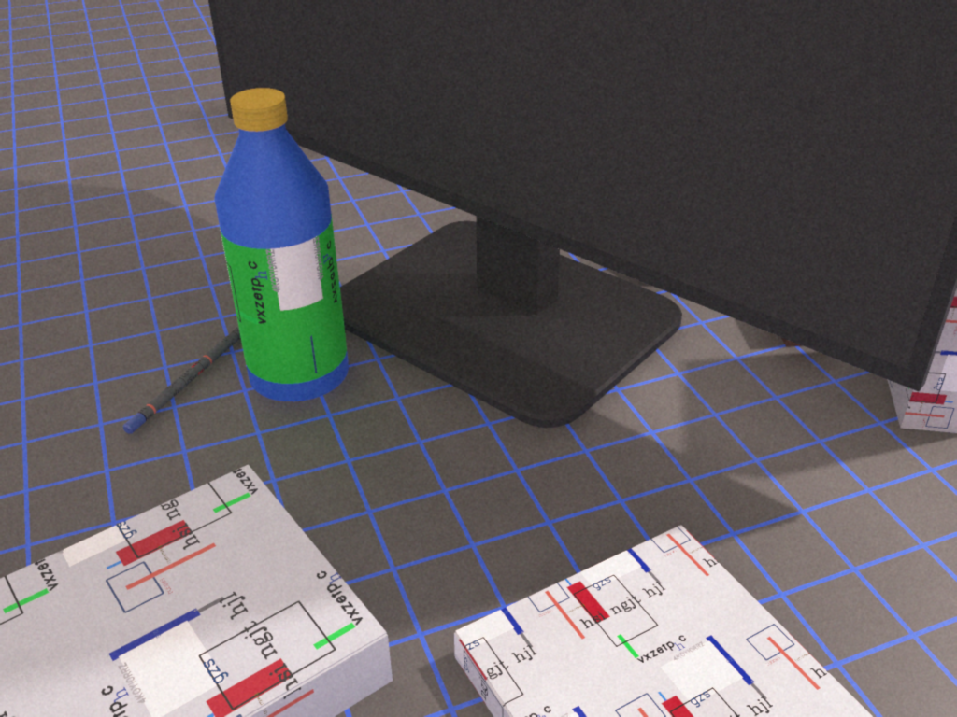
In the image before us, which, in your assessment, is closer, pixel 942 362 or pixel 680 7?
pixel 680 7

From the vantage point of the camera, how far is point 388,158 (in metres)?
0.710

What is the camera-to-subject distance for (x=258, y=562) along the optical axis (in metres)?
0.488

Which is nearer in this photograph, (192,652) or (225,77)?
(192,652)

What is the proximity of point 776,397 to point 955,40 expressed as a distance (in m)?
0.268

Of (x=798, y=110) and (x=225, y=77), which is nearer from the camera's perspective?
(x=798, y=110)

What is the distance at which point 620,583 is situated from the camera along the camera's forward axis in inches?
19.50

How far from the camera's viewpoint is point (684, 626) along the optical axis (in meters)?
0.474

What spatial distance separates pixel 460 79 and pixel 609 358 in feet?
0.673

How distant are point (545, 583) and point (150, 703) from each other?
0.203 metres

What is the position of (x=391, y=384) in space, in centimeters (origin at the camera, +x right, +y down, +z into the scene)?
(-5.8, 1.7, 65.7)

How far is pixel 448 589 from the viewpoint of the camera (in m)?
0.519

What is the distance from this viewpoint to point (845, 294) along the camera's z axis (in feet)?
1.717

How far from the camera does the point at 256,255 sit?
0.578 m

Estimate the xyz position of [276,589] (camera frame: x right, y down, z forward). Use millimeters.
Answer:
(-97, 111, 475)

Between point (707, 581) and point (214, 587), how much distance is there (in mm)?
242

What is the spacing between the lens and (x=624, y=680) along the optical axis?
1.480ft
